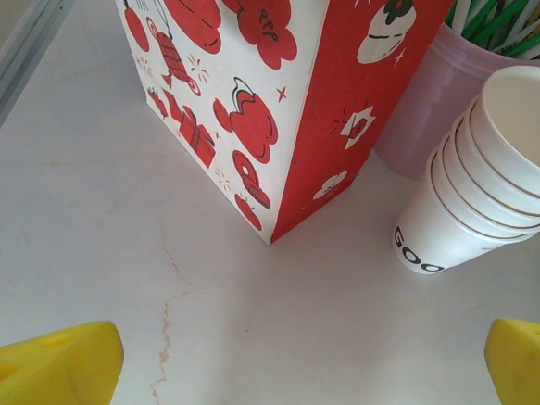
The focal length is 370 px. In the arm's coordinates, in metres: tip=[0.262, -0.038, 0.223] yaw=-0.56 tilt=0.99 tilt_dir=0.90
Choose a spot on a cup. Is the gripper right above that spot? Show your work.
Cup: at (532, 115)
Where the gripper would land: (258, 392)
Offset right in the image ≈ 0.152 m
Offset up in the image ≈ 0.141 m
Image right, in the arm's axes = (cos(yaw), sin(yaw)) = (cos(-0.56), sin(-0.56)) = (0.847, -0.531)
Image up, in the arm's axes = (-sin(yaw), cos(yaw)) = (0.531, 0.847)
Move = offset right · image right + offset up · image up = 0.152 · (0.847, -0.531) + 0.141 · (0.531, 0.847) = (0.204, 0.039) m
New position = tip + move = (0.262, -0.038) + (0.204, 0.039) = (0.466, 0.001) m
Length of the move = √(0.204² + 0.039²) = 0.208 m
Lined up (within 0.02 m)? 0.208 ≥ 0.02, so no
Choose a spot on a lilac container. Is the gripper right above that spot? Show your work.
Lilac container: at (451, 74)
Where the gripper would land: (258, 392)
Offset right in the image ≈ 0.131 m
Offset up in the image ≈ 0.209 m
Image right, in the arm's axes = (cos(yaw), sin(yaw)) = (cos(-0.56), sin(-0.56)) = (0.847, -0.531)
Image up, in the arm's axes = (-sin(yaw), cos(yaw)) = (0.531, 0.847)
Move = offset right · image right + offset up · image up = 0.131 · (0.847, -0.531) + 0.209 · (0.531, 0.847) = (0.222, 0.107) m
New position = tip + move = (0.262, -0.038) + (0.222, 0.107) = (0.484, 0.069) m
Length of the move = √(0.222² + 0.107²) = 0.246 m
Lined up (within 0.02 m)? 0.246 ≥ 0.02, so no
